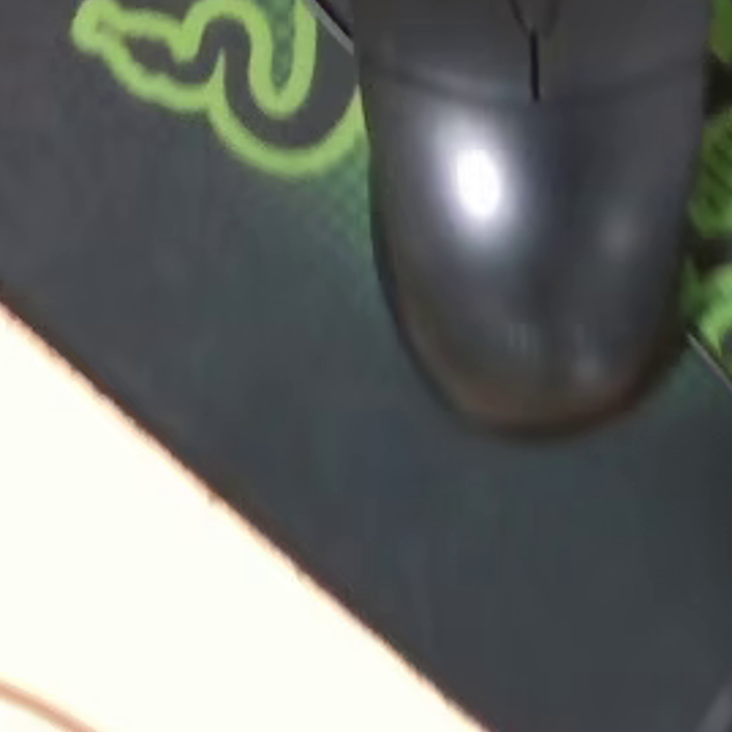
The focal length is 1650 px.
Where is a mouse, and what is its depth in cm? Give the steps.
Pixel: (531, 23)
Endpoints: (371, 161), (697, 161)
Size in pixels = 697 - 371 = 326 px
True size ≈ 5.3 cm
Depth = focal length × true size / size in pixels = 1650 × 5.3 / 326 = 26.8 cm
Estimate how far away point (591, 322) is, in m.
0.271
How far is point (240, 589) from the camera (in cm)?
31.4
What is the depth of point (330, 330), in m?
0.303
